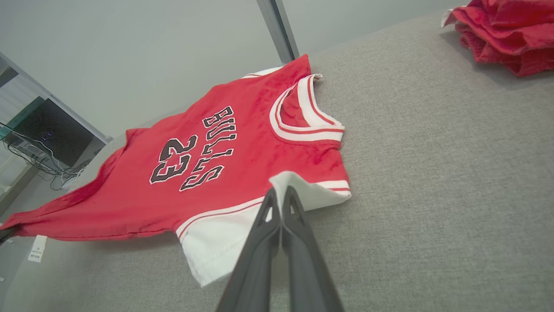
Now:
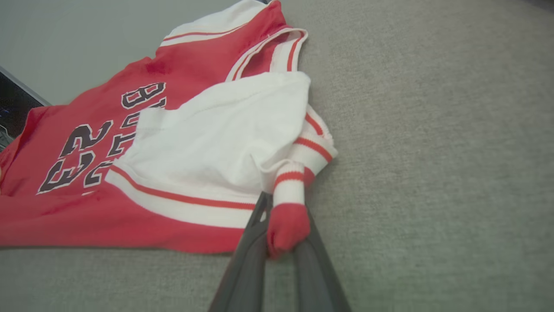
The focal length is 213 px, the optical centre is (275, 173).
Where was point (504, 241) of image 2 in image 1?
[456, 230]
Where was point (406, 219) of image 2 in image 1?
[404, 220]
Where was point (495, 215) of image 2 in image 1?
[452, 217]
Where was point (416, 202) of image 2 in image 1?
[409, 211]
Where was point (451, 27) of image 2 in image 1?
[435, 96]
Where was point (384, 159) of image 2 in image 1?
[391, 186]
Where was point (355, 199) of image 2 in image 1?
[375, 209]
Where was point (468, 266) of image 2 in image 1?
[437, 243]
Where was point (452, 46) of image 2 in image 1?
[434, 112]
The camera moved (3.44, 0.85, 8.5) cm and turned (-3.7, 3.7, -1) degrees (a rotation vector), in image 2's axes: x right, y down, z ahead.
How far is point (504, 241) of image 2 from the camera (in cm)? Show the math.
In image 1: (456, 230)
Lens distortion: too large to triangulate
Depth by eye ≈ 7.6 cm
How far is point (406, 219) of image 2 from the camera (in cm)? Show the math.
In image 1: (404, 220)
Lens distortion: small
With the camera's turn undone = (404, 220) rotated by (3.7, -3.7, 1) degrees = (384, 206)
Shift in x = 384 - 406 = -22 px
Pixels from centre = 384 - 275 = 109 px
Depth = (focal length × move right - pixels from centre × move ahead) / shift = (213 × 3.44 - 109 × 8.5) / (-22) = (732.72 - 926.5) / (-22) = -193.78 / (-22) = 8.8 cm
